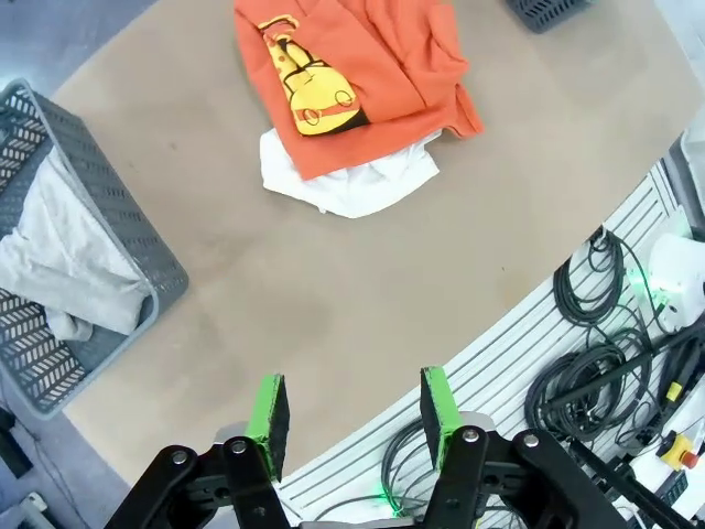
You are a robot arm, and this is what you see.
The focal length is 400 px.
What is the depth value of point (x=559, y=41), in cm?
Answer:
44.7
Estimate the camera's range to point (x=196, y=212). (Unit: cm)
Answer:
42.7
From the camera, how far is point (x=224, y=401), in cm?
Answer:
45.4
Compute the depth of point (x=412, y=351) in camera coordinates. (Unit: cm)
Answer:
47.1
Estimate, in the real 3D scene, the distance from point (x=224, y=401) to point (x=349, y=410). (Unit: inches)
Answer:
6.1
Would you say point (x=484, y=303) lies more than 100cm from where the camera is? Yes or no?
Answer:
No
